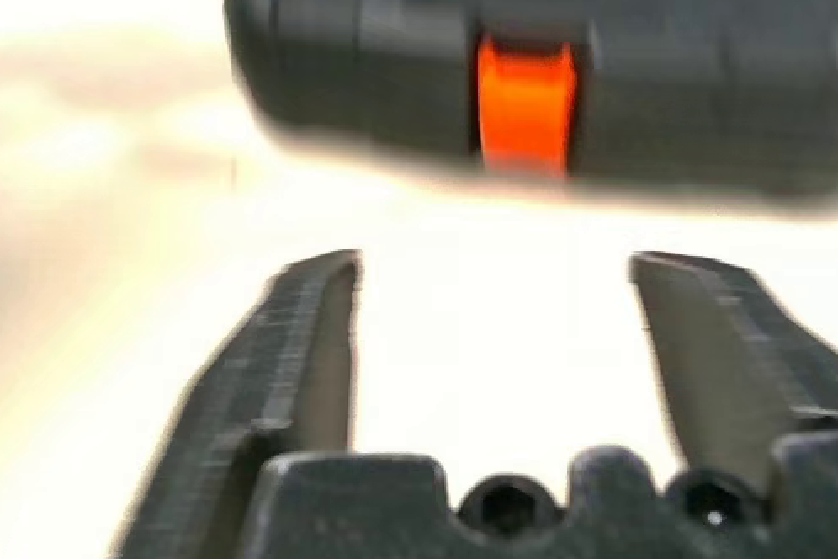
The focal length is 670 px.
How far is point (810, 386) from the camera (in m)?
0.066
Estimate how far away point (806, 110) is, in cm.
18.8
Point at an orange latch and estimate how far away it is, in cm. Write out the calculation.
Location: (524, 88)
Opposite edges: (519, 165), (528, 55)
Size in pixels = sqrt((528 - 519)**2 + (165 - 55)**2) = 110 px
Physical size ~ 3.5 cm
Distance = focal length * physical size / size in pixels = 670 * 3.5 / 110 = 21.3 cm
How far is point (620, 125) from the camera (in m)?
0.199
